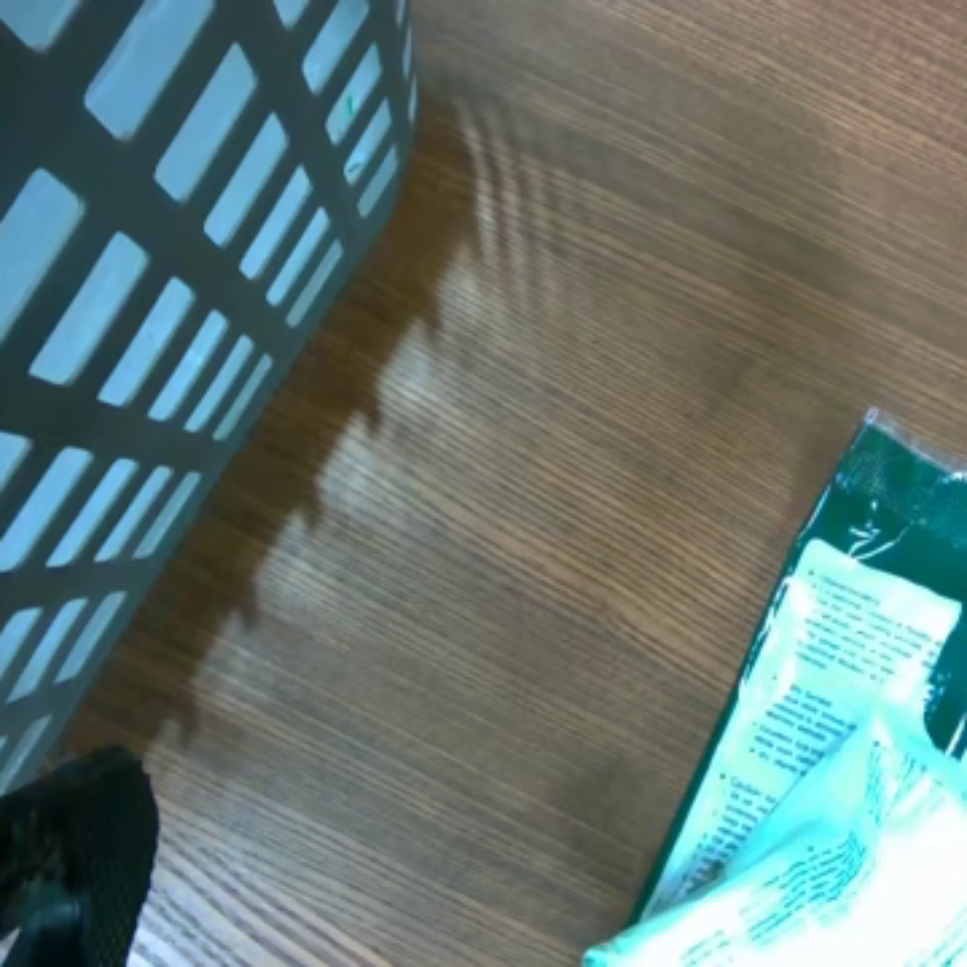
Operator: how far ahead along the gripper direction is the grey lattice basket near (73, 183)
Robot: 2.2 inches.
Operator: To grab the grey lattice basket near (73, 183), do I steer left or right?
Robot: Left.
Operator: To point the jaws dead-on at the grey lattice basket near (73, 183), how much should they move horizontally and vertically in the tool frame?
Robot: Left by 2.9 inches and up by 2.2 inches.
